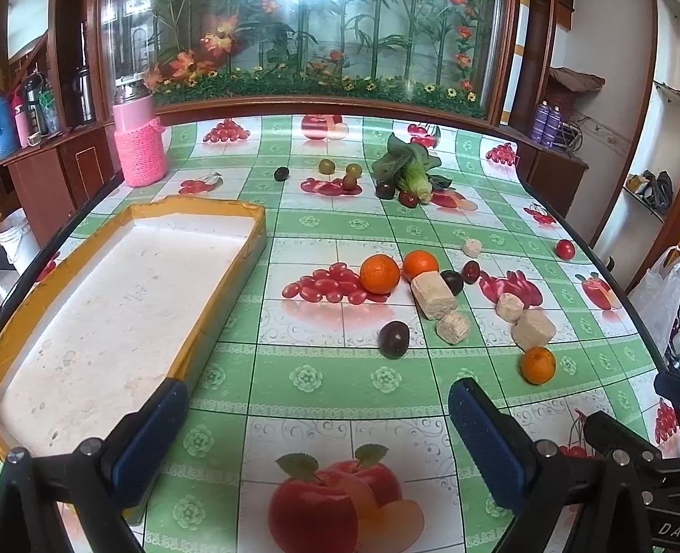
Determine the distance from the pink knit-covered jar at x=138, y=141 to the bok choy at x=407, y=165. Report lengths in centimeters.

40.3 centimeters.

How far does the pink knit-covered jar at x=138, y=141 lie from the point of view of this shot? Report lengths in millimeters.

364 millimeters.

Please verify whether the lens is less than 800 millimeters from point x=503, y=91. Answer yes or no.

No.

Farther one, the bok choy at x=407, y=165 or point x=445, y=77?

Point x=445, y=77.

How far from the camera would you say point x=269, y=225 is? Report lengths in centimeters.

34.6 centimeters.

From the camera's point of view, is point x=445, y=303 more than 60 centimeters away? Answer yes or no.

No.

